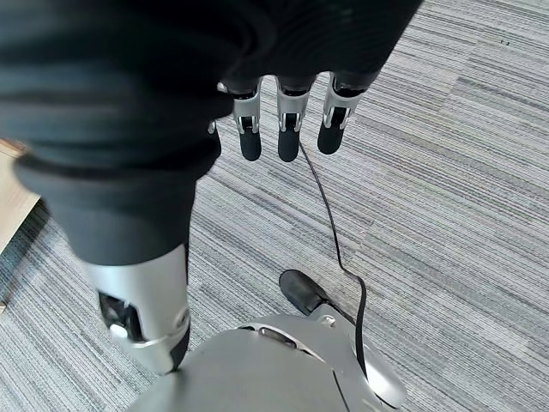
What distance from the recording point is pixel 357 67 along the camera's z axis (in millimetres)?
90

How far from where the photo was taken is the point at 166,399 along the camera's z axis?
0.100 meters

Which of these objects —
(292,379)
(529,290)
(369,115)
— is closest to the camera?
(292,379)

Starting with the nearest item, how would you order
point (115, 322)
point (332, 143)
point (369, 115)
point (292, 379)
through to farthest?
1. point (115, 322)
2. point (292, 379)
3. point (332, 143)
4. point (369, 115)

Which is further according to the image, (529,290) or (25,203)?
(25,203)

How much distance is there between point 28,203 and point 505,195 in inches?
42.72

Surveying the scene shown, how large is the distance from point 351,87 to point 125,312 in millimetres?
130

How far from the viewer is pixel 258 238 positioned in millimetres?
626

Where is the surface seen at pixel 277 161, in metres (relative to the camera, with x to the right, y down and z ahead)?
(0.041, -0.141, 0.671)

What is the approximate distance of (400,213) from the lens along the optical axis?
58.6cm

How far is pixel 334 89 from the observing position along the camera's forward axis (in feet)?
0.465

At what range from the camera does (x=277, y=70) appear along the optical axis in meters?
0.085

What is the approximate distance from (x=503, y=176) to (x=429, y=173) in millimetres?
144

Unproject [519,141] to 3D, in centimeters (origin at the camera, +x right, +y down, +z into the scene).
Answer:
(55.7, -16.6, 57.9)

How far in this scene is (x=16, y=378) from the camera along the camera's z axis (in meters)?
0.660

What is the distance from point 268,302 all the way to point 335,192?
28.9 centimetres

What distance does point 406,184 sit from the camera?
599 mm

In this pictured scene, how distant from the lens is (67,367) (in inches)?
25.20

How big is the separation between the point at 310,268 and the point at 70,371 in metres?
0.610

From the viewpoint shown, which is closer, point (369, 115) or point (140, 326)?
point (140, 326)

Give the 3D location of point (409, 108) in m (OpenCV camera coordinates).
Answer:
(0.352, -0.260, 0.644)

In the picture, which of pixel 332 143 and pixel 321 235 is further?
pixel 321 235

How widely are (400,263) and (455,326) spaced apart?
14.9cm
